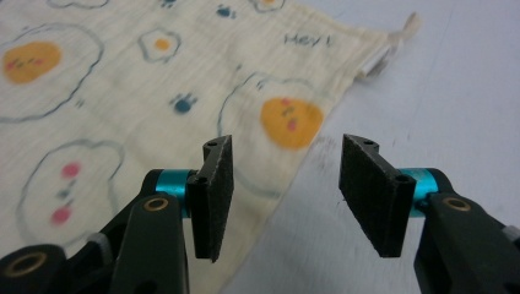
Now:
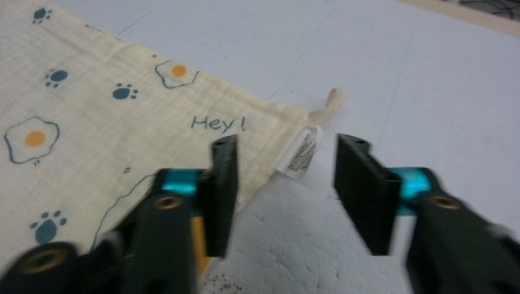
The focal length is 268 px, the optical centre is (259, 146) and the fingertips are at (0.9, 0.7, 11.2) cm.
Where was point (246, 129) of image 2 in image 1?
[331, 45]
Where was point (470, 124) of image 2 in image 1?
out of view
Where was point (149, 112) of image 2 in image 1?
[248, 28]
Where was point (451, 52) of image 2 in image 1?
out of view
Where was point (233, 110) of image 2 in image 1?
[319, 30]
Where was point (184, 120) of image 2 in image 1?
[278, 37]
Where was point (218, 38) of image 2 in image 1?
out of view
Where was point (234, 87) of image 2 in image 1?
[319, 13]
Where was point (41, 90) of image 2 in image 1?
[158, 10]
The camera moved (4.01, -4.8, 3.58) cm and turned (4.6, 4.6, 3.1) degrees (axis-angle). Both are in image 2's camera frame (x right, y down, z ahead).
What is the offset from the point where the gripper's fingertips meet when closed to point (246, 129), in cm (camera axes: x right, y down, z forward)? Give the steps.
In image 1: (331, 45)
Lens distortion: small
With the camera's turn undone = (331, 45) rotated by (-4.6, -4.6, -3.1) degrees = (302, 67)
Disparity in y = 67 - 129 = -62 px
Pixels from centre = 67 - 146 = -79 px
Depth = (focal length * move down - pixels from centre * move ahead) / disparity = (268 * (-4.8) - (-79) * 3.58) / (-62) = (-1286.4 - (-282.82)) / (-62) = -1003.58 / (-62) = 16.2 cm
Right of the camera = (x - centre x) * depth / focal length = (246 - 259) * 16.2 / 268 = -0.8 cm
Down from the camera = (y - centre y) * depth / focal length = (129 - 146) * 16.2 / 268 = -1.0 cm
Offset = (right, down, depth) - fingertips = (-0.8, -1.0, 16.2) - (0.9, 0.7, 11.2) = (-1.7, -1.7, 5.0) cm
If I closed now, would that point be between the fingertips? no
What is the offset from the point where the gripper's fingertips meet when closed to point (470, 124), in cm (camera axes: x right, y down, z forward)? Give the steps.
In image 1: out of view, so can't triangulate
Depth ~ 17.3 cm
Right of the camera ~ 13.8 cm
Down from the camera ~ -1.5 cm
Offset = (right, down, depth) - fingertips = (13.8, -1.5, 17.3) - (0.9, 0.7, 11.2) = (12.9, -2.2, 6.1) cm
If I closed now, would that point be between the fingertips? no
